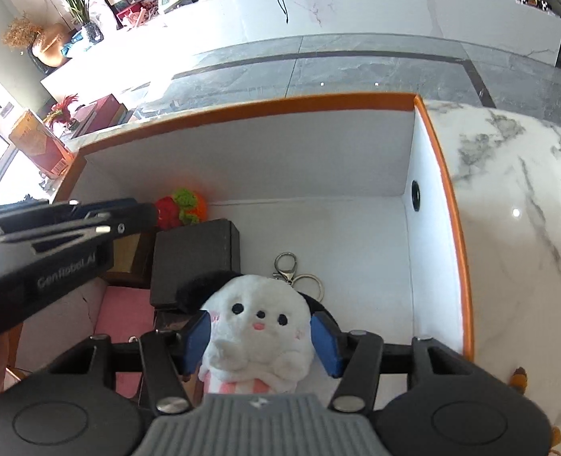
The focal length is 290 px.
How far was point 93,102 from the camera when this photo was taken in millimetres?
768

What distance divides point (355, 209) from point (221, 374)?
0.18 meters

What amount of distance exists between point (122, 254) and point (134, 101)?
1.52 meters

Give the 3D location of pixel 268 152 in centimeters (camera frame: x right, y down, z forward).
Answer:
(-0.9, -5.9, 23.1)

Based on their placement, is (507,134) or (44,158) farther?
(44,158)

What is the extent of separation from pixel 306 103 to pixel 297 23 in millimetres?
1398

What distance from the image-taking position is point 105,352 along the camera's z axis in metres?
0.07

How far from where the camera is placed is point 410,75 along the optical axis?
978 millimetres

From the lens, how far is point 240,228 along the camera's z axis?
0.927 ft

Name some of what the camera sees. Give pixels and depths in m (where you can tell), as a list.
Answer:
- small toy (519, 378)
- black box (195, 265): 0.235 m
- orange crocheted fruit (183, 211): 0.259 m
- white plush dog keychain (259, 329): 0.165 m
- red carton (43, 145): 0.388 m

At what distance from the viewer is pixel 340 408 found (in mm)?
55

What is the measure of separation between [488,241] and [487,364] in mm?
107

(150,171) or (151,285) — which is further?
(150,171)

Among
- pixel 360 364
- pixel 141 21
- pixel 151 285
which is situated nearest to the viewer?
pixel 360 364

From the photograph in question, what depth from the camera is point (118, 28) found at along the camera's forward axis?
4.610ft

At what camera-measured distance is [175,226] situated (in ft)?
0.85

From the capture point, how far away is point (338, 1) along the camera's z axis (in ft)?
3.54

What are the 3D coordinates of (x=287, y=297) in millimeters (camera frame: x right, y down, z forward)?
(5, 43, 185)
